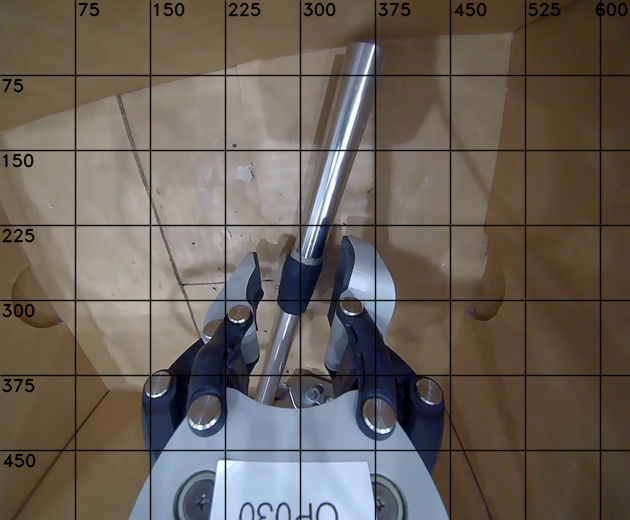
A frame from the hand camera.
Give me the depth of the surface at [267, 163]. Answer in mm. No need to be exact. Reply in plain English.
Estimated at 326 millimetres.
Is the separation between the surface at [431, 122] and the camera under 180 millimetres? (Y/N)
N
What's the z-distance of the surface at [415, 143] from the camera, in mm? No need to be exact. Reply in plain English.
Depth: 300 millimetres.
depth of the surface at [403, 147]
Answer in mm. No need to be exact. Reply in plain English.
The camera is 303 millimetres from the surface at [403, 147].
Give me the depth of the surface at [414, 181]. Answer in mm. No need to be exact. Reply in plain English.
Maybe 320 millimetres.
